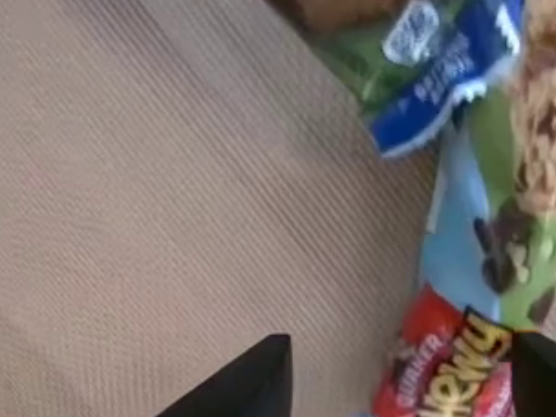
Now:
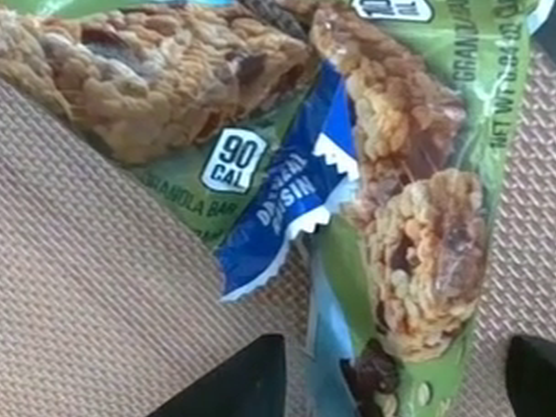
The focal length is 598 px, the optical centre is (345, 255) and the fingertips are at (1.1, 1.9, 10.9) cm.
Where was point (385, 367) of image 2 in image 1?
[518, 222]
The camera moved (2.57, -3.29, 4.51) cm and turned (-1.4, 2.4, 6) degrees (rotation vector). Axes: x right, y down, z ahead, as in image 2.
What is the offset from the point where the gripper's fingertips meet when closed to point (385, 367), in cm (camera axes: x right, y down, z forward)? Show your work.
Match in image 1: (518, 222)
Lens distortion: small
With the camera's turn undone = (518, 222) rotated by (1.4, -2.4, -6) degrees = (486, 191)
Disparity in y = 191 - 367 = -176 px
Pixels from centre = 191 - 255 = -64 px
Depth = (focal length × move down - pixels from centre × move ahead) / disparity = (598 × (-3.29) - (-64) × 4.51) / (-176) = (-1967.42 - (-288.64)) / (-176) = -1678.78 / (-176) = 9.5 cm
Right of the camera = (x - centre x) × depth / focal length = (385 - 345) × 9.5 / 598 = 0.6 cm
Down from the camera = (y - centre y) × depth / focal length = (367 - 255) × 9.5 / 598 = 1.8 cm
From the fingertips = (right, down, depth) - fingertips = (0.6, 1.8, 9.5) - (1.1, 1.9, 10.9) = (-0.5, -0.1, -1.4) cm
Would the fingertips close on that exact spot? yes
